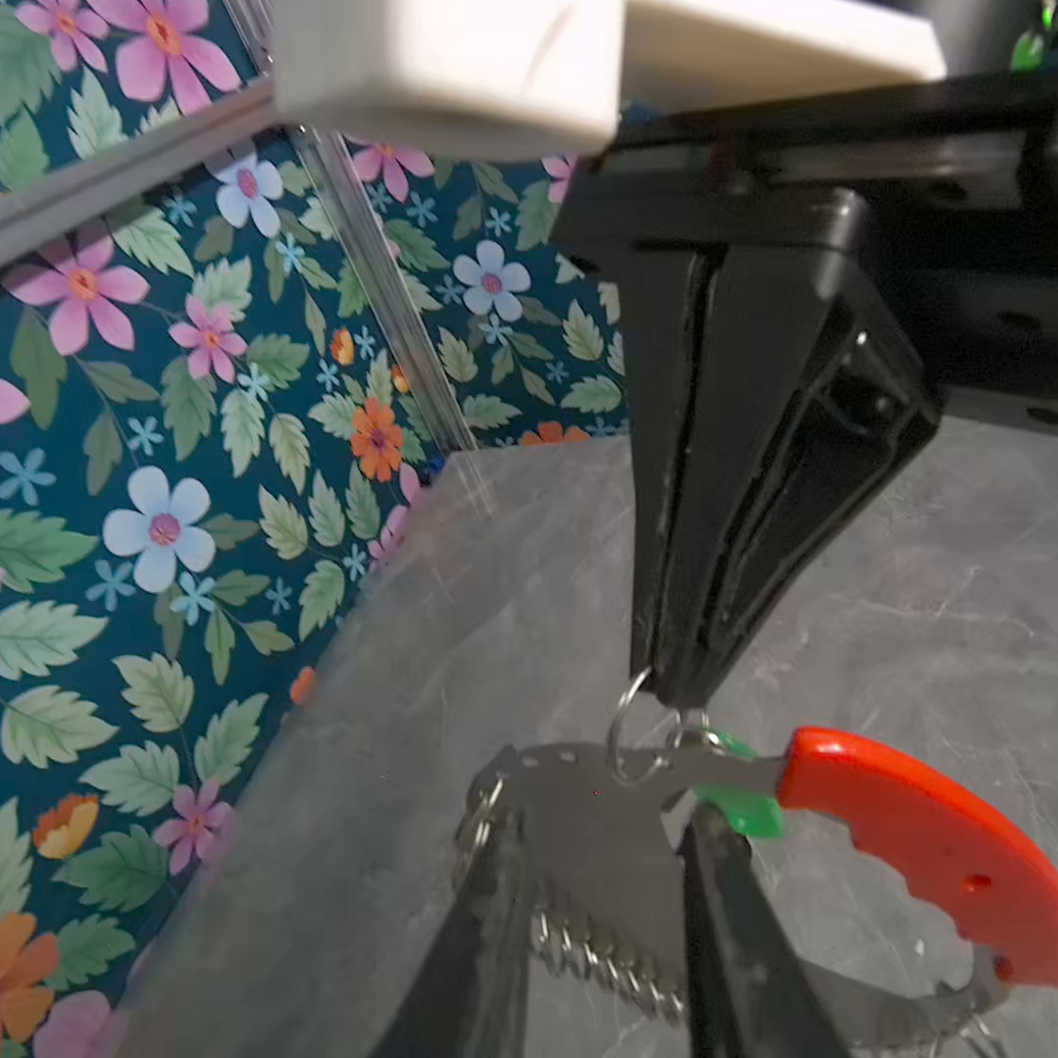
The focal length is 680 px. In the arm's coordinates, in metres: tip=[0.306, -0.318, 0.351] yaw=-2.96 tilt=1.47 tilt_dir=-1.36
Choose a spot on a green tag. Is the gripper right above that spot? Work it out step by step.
Green tag: at (756, 813)
Where the gripper would land: below the picture
Gap right in the picture: about 0.018 m
Gap up in the picture: about 0.027 m
Picture right, in the arm's axes = (cos(yaw), sin(yaw)) = (cos(-2.96), sin(-2.96)) = (-0.984, -0.181)
Picture up, in the arm's axes = (-sin(yaw), cos(yaw)) = (0.181, -0.984)
Move = gap right * picture right + gap up * picture up = 0.018 * (-0.984, -0.181) + 0.027 * (0.181, -0.984) = (-0.013, -0.030) m
Goal = tip + move = (0.306, -0.318) + (-0.013, -0.030) = (0.293, -0.348) m
Distance to move = sqrt((-0.013)^2 + (-0.030)^2) = 0.033 m
Lined up (within 0.02 m)? 0.033 >= 0.02, so no
